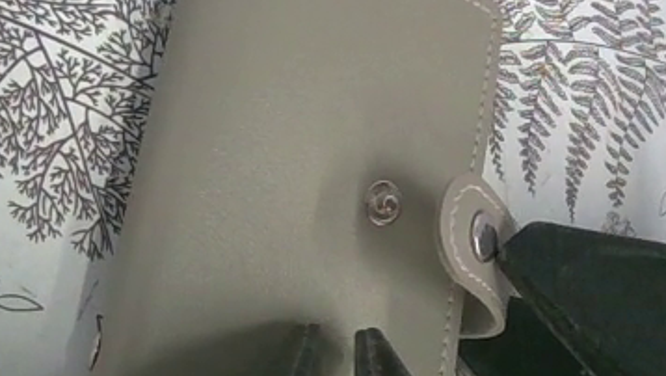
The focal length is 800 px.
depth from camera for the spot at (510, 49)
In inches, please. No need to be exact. It's about 9 inches away.
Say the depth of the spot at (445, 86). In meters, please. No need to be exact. Depth: 0.18 meters.
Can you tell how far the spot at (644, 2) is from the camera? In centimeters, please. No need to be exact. That's 26 centimeters.
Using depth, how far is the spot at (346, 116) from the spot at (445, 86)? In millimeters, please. approx 29 millimeters
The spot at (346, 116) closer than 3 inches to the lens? No
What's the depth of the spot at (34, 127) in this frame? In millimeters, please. I'd say 139 millimeters.
